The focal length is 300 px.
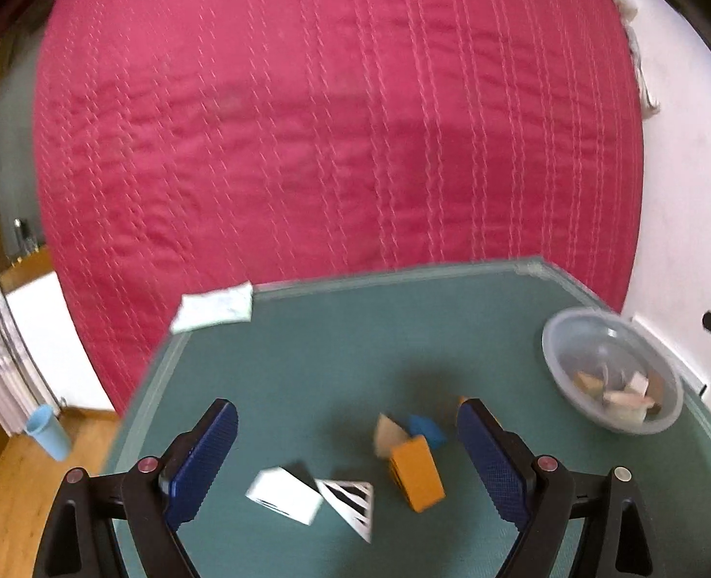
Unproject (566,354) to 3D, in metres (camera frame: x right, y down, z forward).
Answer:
(0.277, 0.078, 0.314)

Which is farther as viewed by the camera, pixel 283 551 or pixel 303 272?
pixel 303 272

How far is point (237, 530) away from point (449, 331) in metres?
0.342

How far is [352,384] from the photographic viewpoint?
0.317 metres

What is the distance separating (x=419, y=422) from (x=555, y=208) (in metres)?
0.620

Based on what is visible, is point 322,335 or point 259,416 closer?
point 259,416

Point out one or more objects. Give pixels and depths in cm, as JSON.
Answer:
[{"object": "green table", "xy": [323, 355], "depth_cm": 36.6}]

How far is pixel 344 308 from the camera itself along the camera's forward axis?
0.461m

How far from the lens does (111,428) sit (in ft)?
3.073

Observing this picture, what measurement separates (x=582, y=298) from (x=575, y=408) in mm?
282

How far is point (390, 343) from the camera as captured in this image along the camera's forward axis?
37.9cm

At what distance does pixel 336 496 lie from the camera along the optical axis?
17.4cm

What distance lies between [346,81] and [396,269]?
369 mm

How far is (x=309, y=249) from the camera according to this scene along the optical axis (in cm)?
55.8

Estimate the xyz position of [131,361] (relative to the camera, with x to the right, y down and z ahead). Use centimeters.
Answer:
(-55.8, 16.5, 57.3)

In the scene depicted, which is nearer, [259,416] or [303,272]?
[259,416]

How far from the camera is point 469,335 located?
37.8 cm

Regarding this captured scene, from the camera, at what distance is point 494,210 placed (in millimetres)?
569
